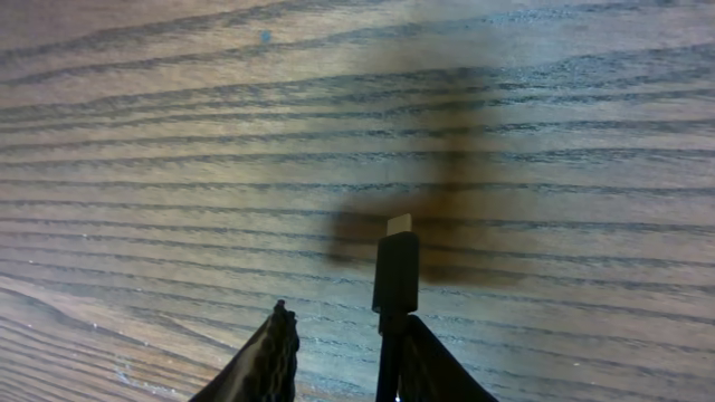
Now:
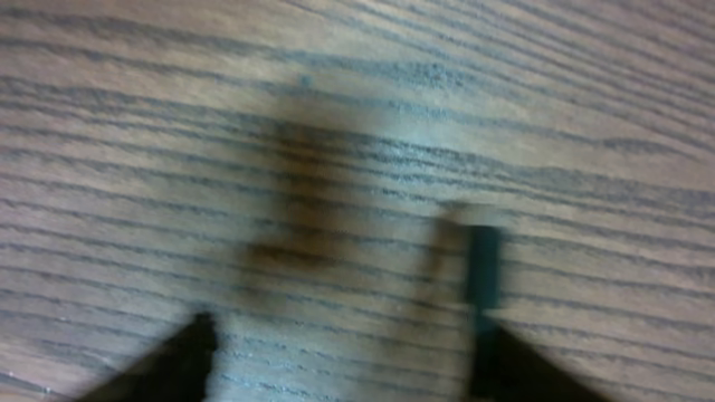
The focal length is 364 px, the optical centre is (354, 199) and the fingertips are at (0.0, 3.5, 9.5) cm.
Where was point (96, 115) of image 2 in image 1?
[115, 120]
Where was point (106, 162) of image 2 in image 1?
[131, 158]
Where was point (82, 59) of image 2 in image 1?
[92, 74]
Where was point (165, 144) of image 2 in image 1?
[167, 132]
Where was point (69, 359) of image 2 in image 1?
[152, 320]
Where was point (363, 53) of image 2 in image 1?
out of view
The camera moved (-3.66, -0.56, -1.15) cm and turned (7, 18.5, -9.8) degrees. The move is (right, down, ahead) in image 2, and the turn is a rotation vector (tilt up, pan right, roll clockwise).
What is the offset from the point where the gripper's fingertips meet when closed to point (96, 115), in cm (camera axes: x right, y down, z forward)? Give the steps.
In image 1: (115, 120)
Lens distortion: small
Without the rotation = (115, 120) rotated by (-7, -18.5, 9.8) degrees = (-73, 85)
Shift in x = -73 - 96 = -169 px
Pixels from centre = -73 - 354 = -427 px
Depth = (focal length * move right - pixels from centre * move ahead) / shift = (364 * (-3.66) - (-427) * (-1.15)) / (-169) = (-1332.24 - 491.05) / (-169) = -1823.29 / (-169) = 10.8 cm
Right of the camera = (x - centre x) * depth / focal length = (96 - 354) * 10.8 / 364 = -7.7 cm
Down from the camera = (y - centre y) * depth / focal length = (115 - 199) * 10.8 / 364 = -2.5 cm
From the fingertips = (right, down, depth) - fingertips = (-7.7, -2.5, 10.8) - (0.0, 3.5, 9.5) = (-7.7, -6.0, 1.3) cm
Between the fingers? no
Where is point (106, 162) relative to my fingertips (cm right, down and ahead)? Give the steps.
In image 1: (131, 158)
Lens distortion: small
Without the rotation = (131, 158) rotated by (-7, -18.5, 9.8) degrees = (-62, 136)
Shift in x = -62 - 106 = -168 px
Pixels from centre = -62 - 354 = -416 px
Depth = (focal length * move right - pixels from centre * move ahead) / shift = (364 * (-3.66) - (-416) * (-1.15)) / (-168) = (-1332.24 - 478.4) / (-168) = -1810.64 / (-168) = 10.8 cm
Right of the camera = (x - centre x) * depth / focal length = (106 - 354) * 10.8 / 364 = -7.4 cm
Down from the camera = (y - centre y) * depth / focal length = (162 - 199) * 10.8 / 364 = -1.1 cm
From the fingertips = (right, down, depth) - fingertips = (-7.4, -1.1, 10.8) - (0.0, 3.5, 9.5) = (-7.4, -4.6, 1.3) cm
Between the fingers? no
